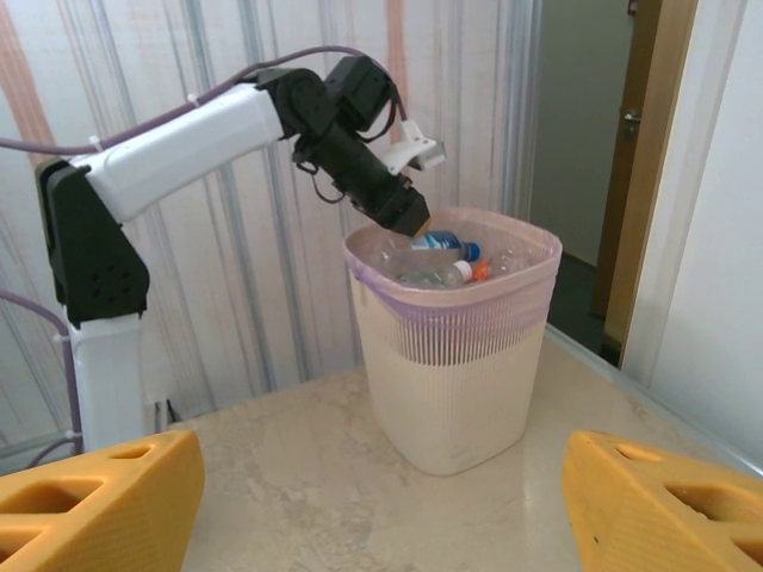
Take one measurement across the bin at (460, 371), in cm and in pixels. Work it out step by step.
Actual span ≈ 24.6 cm
Edge pixels: (364, 357), (545, 323)
Span in pixels = √((545 − 364)² + (357 − 323)²) = 184 px
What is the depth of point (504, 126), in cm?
88.7
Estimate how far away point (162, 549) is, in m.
0.079
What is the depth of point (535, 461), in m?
0.657
